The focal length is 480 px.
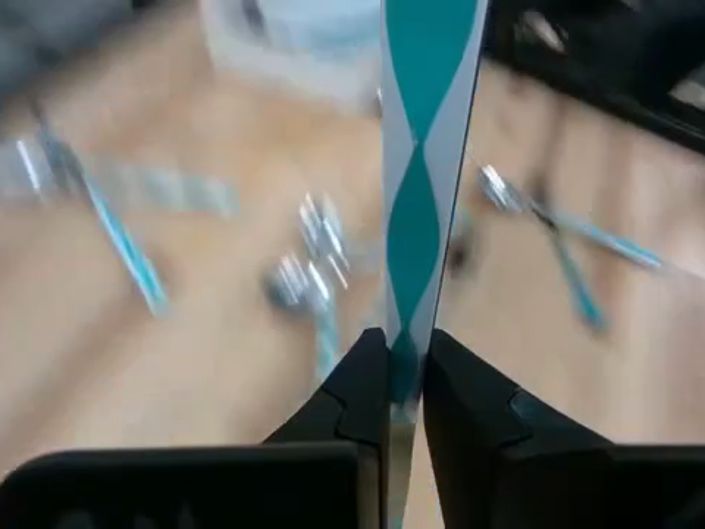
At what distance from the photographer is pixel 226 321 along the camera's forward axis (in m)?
0.353

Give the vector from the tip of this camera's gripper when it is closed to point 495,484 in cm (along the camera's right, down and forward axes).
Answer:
(0.5, 0.7, -5.2)

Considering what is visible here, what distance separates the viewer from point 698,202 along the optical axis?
0.556 metres

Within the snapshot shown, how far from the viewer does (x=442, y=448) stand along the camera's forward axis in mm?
79

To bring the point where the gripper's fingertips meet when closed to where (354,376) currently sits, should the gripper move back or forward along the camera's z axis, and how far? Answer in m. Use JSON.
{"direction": "back", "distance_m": 0.029}

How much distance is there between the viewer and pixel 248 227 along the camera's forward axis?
406 millimetres

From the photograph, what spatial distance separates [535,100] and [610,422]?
1.365 ft

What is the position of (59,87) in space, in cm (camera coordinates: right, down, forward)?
(-27.7, -16.7, 45.4)

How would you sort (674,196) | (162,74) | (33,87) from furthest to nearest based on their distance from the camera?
(674,196) → (162,74) → (33,87)

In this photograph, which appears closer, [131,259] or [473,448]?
[473,448]

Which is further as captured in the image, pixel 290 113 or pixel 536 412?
pixel 290 113

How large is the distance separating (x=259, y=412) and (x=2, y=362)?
167mm

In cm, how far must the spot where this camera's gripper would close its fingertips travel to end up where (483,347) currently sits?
29.4

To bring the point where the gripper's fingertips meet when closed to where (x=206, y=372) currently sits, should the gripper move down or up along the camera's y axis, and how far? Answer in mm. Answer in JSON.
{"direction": "down", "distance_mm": 54}

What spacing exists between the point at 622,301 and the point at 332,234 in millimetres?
279

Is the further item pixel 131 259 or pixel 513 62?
pixel 513 62

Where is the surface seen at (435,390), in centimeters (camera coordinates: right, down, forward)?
(1.4, 2.2, 8.2)

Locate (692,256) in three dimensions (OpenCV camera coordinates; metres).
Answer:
(0.365, -0.009, 0.499)

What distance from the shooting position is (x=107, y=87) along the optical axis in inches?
18.38

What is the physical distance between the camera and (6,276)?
33.9 cm

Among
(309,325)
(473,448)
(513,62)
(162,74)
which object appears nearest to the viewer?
(473,448)

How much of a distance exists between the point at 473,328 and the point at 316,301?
5.19 inches

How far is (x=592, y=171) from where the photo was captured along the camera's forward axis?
1.798 feet

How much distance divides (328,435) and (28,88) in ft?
1.691

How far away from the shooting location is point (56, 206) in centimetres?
38.0

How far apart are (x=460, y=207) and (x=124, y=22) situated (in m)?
0.416

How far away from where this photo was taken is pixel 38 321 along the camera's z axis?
326 mm
